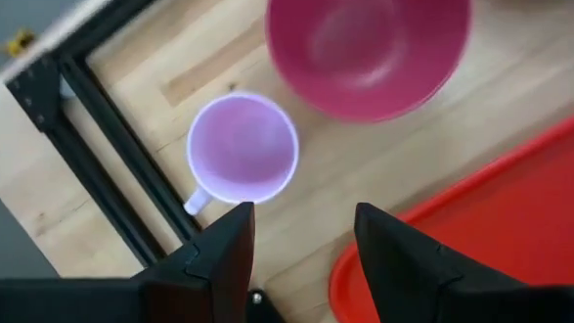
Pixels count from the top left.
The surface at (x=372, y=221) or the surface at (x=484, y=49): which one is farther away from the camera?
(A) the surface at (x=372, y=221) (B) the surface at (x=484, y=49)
B
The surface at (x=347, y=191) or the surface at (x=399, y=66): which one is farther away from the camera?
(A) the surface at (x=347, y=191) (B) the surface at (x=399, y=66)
A
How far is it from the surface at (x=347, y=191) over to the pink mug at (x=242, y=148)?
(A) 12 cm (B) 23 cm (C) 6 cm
A
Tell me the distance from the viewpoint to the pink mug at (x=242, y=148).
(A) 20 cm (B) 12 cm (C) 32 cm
C
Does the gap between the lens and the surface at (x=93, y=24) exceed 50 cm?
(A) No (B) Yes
A
